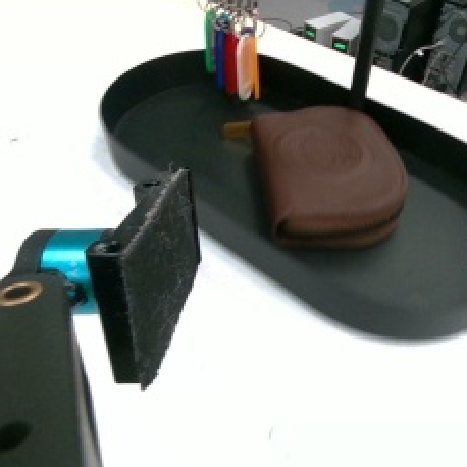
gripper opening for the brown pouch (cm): 8.4
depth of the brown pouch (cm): 26.3
